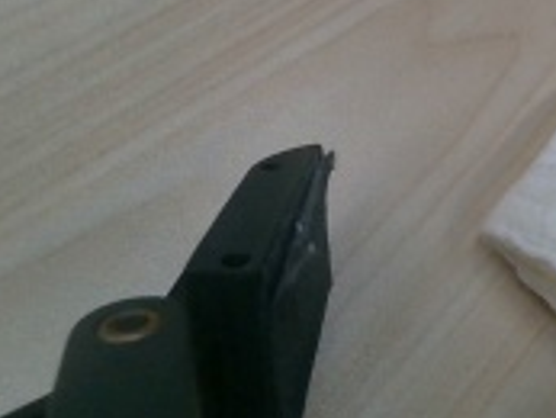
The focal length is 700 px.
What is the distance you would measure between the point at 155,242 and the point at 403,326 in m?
0.046

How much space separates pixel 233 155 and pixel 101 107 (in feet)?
0.086

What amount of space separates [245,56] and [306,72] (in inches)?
0.51

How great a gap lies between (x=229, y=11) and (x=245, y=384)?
98 mm

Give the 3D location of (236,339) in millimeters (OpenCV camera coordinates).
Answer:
(-4, 13, 73)

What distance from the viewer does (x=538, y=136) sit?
0.147 m

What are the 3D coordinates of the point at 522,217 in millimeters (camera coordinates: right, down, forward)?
(49, 2, 135)

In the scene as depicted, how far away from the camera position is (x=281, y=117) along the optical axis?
14.2 cm

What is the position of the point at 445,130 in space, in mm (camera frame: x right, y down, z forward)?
(36, -17, 145)

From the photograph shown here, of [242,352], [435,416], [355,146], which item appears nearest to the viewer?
[242,352]

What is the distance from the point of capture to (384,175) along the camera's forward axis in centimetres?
13.9

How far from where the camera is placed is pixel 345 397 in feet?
0.398

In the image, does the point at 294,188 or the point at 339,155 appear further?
the point at 339,155

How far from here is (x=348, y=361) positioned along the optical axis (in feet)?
0.406

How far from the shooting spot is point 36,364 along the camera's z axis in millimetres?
120

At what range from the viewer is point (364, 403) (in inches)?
4.77

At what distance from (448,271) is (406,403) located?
1.03 inches

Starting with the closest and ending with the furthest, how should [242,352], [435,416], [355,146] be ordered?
1. [242,352]
2. [435,416]
3. [355,146]

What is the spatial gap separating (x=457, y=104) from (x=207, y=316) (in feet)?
0.308

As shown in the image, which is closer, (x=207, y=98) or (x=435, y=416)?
(x=435, y=416)

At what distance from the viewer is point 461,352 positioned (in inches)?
4.96

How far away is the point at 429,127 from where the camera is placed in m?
0.145

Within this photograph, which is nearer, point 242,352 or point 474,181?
point 242,352
